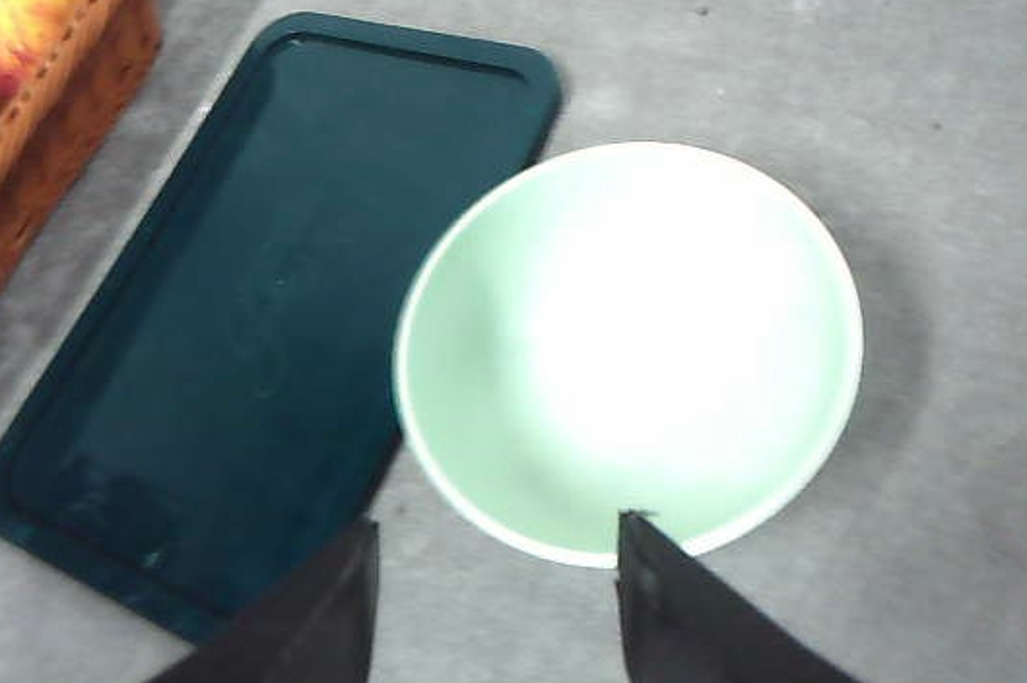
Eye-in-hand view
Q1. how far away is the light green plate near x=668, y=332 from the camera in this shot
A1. 319mm.

